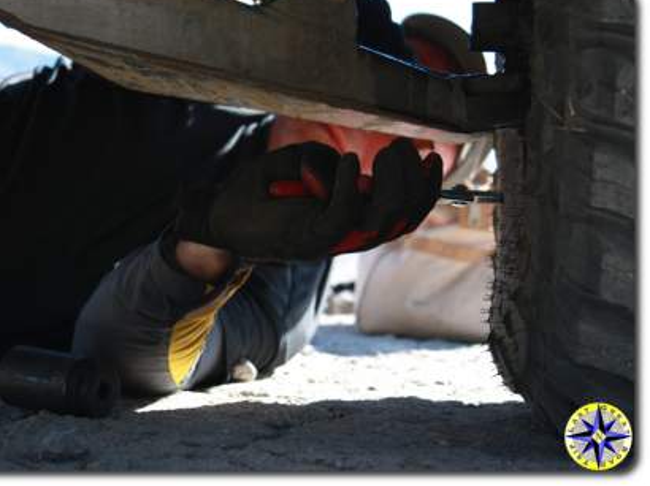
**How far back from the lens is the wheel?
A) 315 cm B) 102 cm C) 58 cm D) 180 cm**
B

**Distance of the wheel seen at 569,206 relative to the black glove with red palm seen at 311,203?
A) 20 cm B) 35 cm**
A

